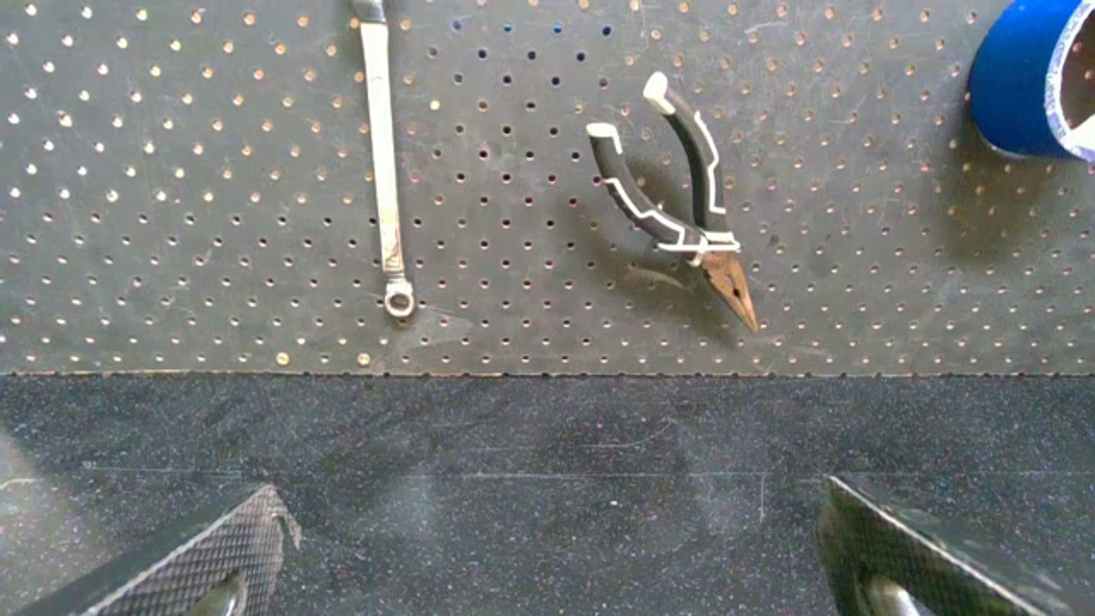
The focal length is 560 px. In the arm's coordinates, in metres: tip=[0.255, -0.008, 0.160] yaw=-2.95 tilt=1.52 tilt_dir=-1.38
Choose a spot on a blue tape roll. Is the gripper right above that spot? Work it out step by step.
Blue tape roll: pixel (1017, 74)
Spot straight below the gripper: below the image
Error right in the image ≈ 0.223 m
Error up in the image ≈ 0.250 m
Image right, in the arm's axes = (cos(yaw), sin(yaw)) = (cos(-2.95), sin(-2.95)) = (-0.982, -0.190)
Image up, in the arm's axes = (-sin(yaw), cos(yaw)) = (0.190, -0.982)
Move = error right · image right + error up · image up = 0.223 · (-0.982, -0.190) + 0.250 · (0.190, -0.982) = (-0.171, -0.288) m
Goal = tip + move = (0.255, -0.008) + (-0.171, -0.288) = (0.084, -0.296) m
Distance to move = √((-0.171)² + (-0.288)²) = 0.335 m
Lined up (within 0.02 m)? 0.335 ≥ 0.02, so no
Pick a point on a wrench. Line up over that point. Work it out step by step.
Wrench: pixel (370, 26)
Spot straight below the gripper: below the image
Error right in the image ≈ -0.102 m
Error up in the image ≈ 0.235 m
Image right, in the arm's axes = (cos(yaw), sin(yaw)) = (cos(-2.95), sin(-2.95)) = (-0.982, -0.190)
Image up, in the arm's axes = (-sin(yaw), cos(yaw)) = (0.190, -0.982)
Move = error right · image right + error up · image up = -0.102 · (-0.982, -0.190) + 0.235 · (0.190, -0.982) = (0.145, -0.211) m
Goal = tip + move = (0.255, -0.008) + (0.145, -0.211) = (0.400, -0.219) m
Distance to move = √(0.145² + (-0.211)²) = 0.256 m
Already lined up (within 0.02 m)? 0.256 ≥ 0.02, so no
